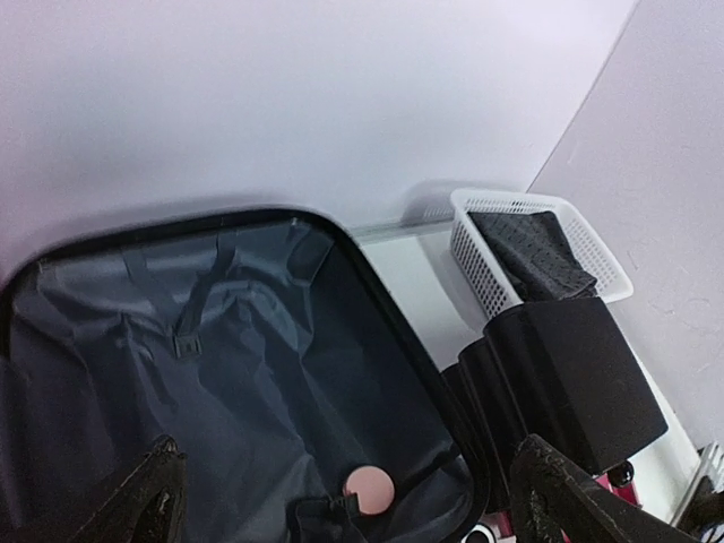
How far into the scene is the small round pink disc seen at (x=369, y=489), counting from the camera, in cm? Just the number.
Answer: 35.7
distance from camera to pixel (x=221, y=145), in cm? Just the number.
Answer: 43.7
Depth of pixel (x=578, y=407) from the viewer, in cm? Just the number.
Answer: 29.7
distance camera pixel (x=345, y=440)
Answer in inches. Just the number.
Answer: 15.7
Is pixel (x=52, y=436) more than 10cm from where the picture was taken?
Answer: Yep.
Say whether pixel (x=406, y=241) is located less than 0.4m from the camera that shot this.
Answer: Nope.
